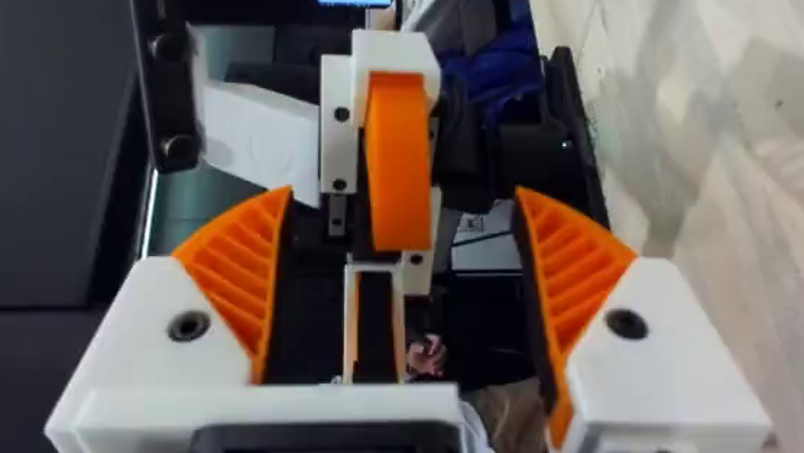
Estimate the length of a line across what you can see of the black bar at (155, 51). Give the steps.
Physical size: about 2.9 cm
Edge pixels: (137, 54), (190, 48)
Size in the image = sqrt((190 - 137)^2 + (54 - 48)^2) = 53 px
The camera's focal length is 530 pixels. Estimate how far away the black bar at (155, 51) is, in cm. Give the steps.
Depth = focal length * physical size / size in the image = 530 * 2.9 / 53 = 29.0 cm
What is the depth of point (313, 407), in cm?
9.8
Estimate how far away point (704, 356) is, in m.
0.103
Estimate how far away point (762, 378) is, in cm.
23.1
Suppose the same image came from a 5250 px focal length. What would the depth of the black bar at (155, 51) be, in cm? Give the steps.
Depth = focal length * physical size / size in the image = 5250 * 2.9 / 53 = 287.3 cm
